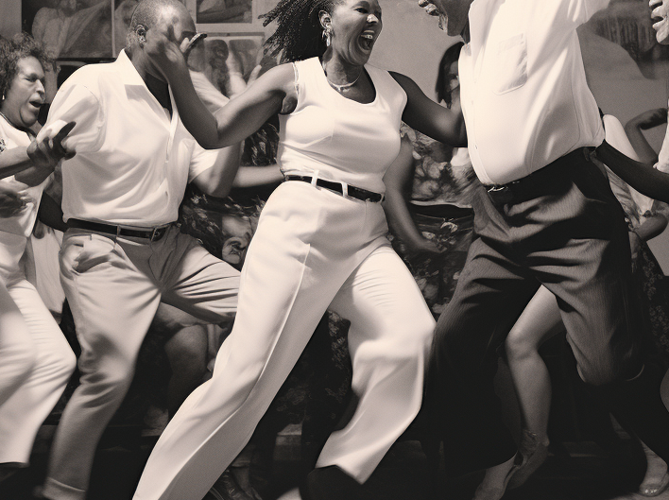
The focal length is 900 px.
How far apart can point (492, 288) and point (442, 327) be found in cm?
20

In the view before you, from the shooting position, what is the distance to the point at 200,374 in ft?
11.2

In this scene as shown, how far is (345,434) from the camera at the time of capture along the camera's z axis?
2642 mm

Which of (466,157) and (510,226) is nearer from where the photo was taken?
(510,226)

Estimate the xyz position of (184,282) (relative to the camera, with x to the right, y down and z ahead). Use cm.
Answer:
(-53, 11, 323)

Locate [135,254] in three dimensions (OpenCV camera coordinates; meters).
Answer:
(-0.68, 0.01, 3.13)

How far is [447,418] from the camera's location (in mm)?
2945

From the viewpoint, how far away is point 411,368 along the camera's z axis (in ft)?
8.55

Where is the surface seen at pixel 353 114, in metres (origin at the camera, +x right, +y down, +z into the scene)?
(0.06, -0.41, 2.75)

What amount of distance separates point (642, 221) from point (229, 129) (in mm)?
2278

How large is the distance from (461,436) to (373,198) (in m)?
0.83

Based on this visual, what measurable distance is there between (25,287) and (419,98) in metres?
1.50

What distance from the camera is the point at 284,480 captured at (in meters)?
3.80

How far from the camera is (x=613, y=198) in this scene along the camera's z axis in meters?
2.70

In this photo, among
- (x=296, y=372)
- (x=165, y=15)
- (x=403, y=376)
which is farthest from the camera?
(x=296, y=372)

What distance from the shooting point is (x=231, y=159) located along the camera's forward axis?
328 centimetres

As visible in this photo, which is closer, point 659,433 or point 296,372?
point 659,433

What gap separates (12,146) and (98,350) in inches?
32.2

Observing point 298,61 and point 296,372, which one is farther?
point 296,372

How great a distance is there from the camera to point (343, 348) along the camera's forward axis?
3699mm

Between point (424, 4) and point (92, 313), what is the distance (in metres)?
1.51

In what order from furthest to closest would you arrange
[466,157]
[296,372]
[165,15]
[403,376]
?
[466,157] > [296,372] > [165,15] > [403,376]

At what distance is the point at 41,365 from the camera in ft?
9.88
